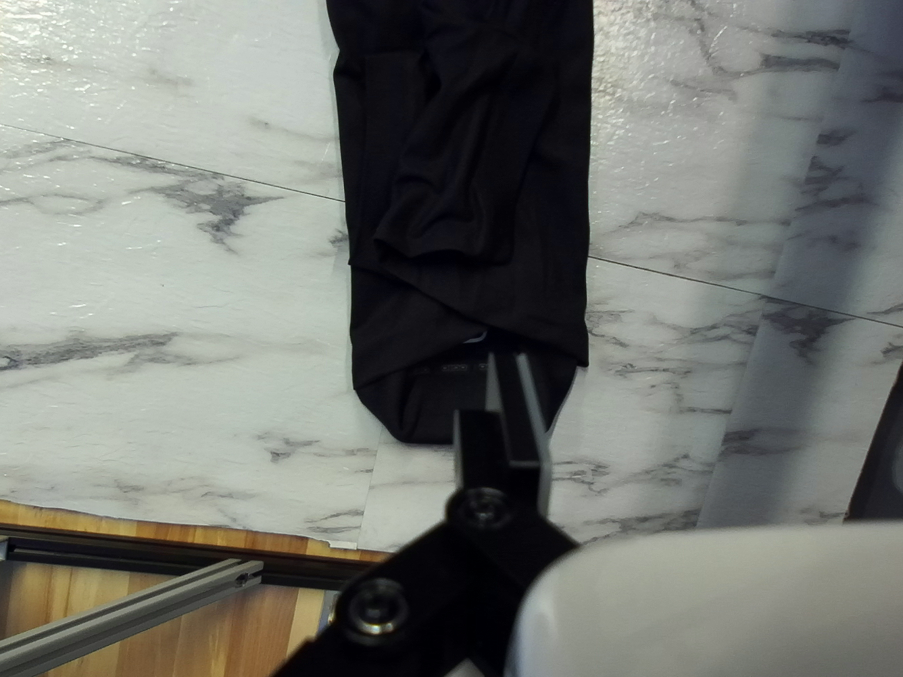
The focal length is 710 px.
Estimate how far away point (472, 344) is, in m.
0.553
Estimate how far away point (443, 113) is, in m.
0.489
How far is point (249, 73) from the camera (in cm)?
49.8
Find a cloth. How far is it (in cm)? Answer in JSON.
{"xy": [462, 71], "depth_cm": 47.8}
